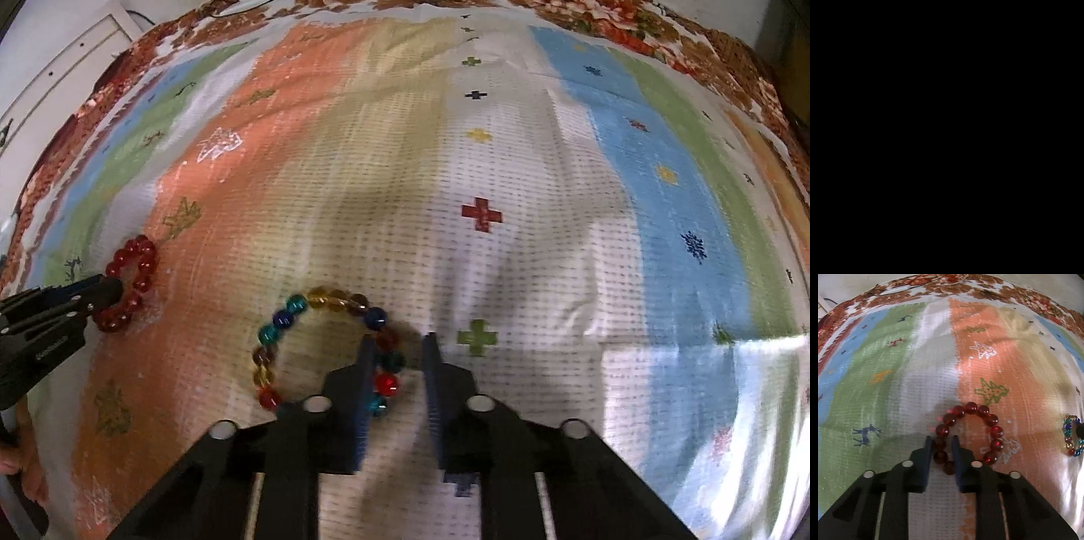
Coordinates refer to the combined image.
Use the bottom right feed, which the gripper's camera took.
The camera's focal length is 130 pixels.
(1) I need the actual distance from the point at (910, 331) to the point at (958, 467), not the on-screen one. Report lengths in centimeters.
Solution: Close to 23.1 cm.
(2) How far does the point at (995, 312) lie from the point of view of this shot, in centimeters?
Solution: Maybe 25.2 cm.
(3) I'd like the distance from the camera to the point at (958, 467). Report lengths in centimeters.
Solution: It's roughly 7.5 cm from the lens.
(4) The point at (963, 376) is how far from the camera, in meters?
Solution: Roughly 0.147 m from the viewpoint.
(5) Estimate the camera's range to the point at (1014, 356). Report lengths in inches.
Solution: The depth is 6.8 in.
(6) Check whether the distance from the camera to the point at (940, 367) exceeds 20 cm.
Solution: No.
